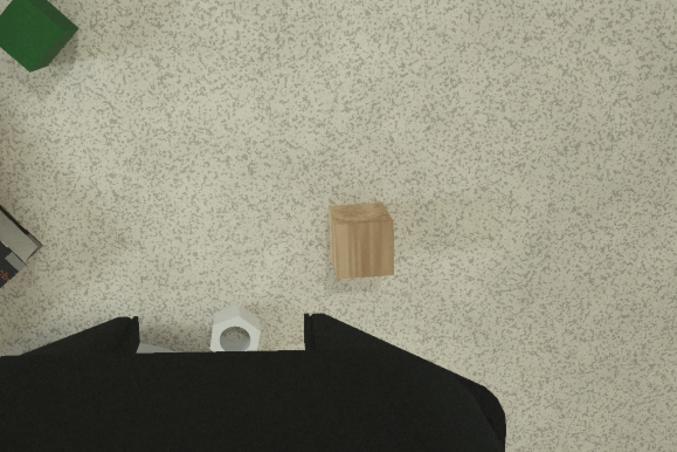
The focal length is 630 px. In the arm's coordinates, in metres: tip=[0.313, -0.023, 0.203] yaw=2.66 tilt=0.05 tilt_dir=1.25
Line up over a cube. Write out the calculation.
Cube: pixel (361, 240)
Where the gripper would land: (240, 138)
Error right in the image ≈ 0.060 m
Error up in the image ≈ -0.045 m
Image right, in the arm's axes = (cos(yaw), sin(yaw)) = (cos(2.66), sin(2.66)) = (-0.886, 0.463)
Image up, in the arm's axes = (-sin(yaw), cos(yaw)) = (-0.463, -0.886)
Move = error right × image right + error up × image up = 0.060 × (-0.886, 0.463) + (-0.045) × (-0.463, -0.886) = (-0.032, 0.068) m
Target = tip + move = (0.313, -0.023) + (-0.032, 0.068) = (0.281, 0.045) m
Distance to move = √((-0.032)² + 0.068²) = 0.075 m
Lined up to begin with (within 0.02 m)? 0.075 ≥ 0.02, so no
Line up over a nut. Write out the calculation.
Nut: pixel (235, 320)
Where the gripper would land: (240, 138)
Error right in the image ≈ -0.004 m
Error up in the image ≈ -0.096 m
Image right, in the arm's axes = (cos(yaw), sin(yaw)) = (cos(2.66), sin(2.66)) = (-0.886, 0.463)
Image up, in the arm's axes = (-sin(yaw), cos(yaw)) = (-0.463, -0.886)
Move = error right × image right + error up × image up = -0.004 × (-0.886, 0.463) + (-0.096) × (-0.463, -0.886) = (0.048, 0.083) m
Target = tip + move = (0.313, -0.023) + (0.048, 0.083) = (0.361, 0.060) m
Distance to move = √(0.048² + 0.083²) = 0.096 m
Lined up to begin with (within 0.02 m)? 0.096 ≥ 0.02, so no
